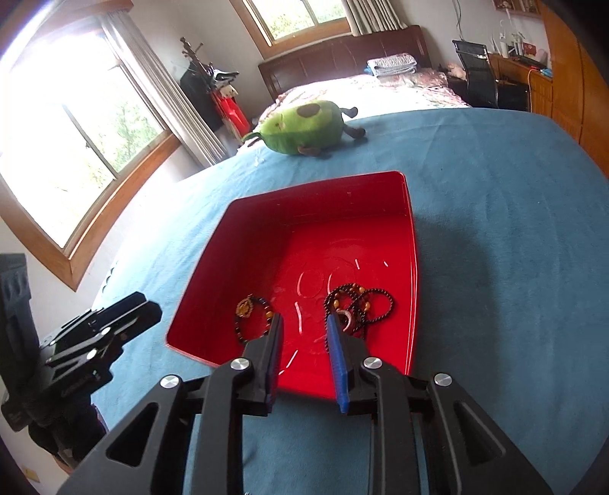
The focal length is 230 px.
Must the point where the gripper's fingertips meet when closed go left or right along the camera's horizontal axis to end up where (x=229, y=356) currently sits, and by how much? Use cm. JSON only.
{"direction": "left", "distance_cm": 9.2}

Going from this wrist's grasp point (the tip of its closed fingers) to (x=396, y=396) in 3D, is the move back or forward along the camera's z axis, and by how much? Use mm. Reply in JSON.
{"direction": "back", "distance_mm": 73}

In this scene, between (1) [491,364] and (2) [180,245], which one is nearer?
(1) [491,364]

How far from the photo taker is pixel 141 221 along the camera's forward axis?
2.436ft

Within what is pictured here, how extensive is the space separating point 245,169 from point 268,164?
7.9 cm

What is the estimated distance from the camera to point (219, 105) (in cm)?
182.0

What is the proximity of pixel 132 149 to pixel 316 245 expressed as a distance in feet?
6.30

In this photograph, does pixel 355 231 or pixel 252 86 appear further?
pixel 252 86

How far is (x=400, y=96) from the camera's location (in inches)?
50.03

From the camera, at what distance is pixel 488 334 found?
160mm

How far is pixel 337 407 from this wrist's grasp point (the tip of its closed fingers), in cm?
11.6

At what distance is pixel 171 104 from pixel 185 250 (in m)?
1.77

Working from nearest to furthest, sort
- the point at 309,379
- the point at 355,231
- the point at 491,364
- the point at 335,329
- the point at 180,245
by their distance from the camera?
the point at 335,329, the point at 491,364, the point at 309,379, the point at 355,231, the point at 180,245

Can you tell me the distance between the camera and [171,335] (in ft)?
0.75

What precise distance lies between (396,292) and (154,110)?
2246mm

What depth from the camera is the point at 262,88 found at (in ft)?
6.91

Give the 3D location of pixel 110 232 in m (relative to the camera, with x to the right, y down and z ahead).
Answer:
(-1.260, -0.179, 1.134)

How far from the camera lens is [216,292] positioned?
300 mm

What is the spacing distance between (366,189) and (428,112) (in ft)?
1.22

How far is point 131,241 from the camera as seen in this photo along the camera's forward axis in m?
0.66

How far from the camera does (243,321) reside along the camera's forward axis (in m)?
0.28

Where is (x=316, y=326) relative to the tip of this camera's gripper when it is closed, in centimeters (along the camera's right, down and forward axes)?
(1.1, 3.4, 11.2)

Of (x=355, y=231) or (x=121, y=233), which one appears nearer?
(x=355, y=231)

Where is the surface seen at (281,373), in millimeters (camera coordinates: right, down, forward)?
(-23, 118, 223)

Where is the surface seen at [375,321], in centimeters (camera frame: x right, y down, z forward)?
(7.1, 6.1, 21.9)

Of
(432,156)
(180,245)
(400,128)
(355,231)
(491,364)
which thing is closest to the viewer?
(491,364)

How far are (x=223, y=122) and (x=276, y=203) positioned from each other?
7.439 ft
